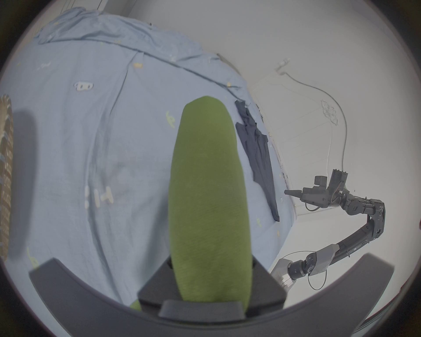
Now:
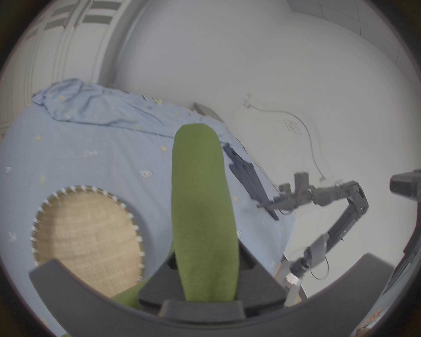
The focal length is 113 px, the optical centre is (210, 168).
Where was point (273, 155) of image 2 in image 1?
[296, 137]
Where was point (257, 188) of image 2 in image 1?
[265, 169]
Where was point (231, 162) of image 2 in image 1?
[240, 122]
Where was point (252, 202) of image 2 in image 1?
[253, 184]
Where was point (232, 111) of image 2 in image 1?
[260, 74]
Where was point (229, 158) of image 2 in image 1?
[240, 117]
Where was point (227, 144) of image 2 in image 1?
[243, 102]
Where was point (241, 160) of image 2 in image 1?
[254, 126]
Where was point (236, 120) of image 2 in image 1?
[262, 84]
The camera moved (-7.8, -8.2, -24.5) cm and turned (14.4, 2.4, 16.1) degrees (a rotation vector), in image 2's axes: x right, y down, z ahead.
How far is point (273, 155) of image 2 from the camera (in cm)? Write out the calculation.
In image 1: (296, 137)
Lens distortion: too large to triangulate
Depth by eye ~ 109.8 cm
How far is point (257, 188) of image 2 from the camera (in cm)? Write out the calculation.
In image 1: (265, 169)
Lens distortion: small
Corrected for the turn = (265, 169) rotated by (-14.4, -2.4, -16.1) degrees = (262, 182)
Parallax in y = 182 - 188 = -6 px, too small to triangulate
Depth by eye ~ 80.9 cm
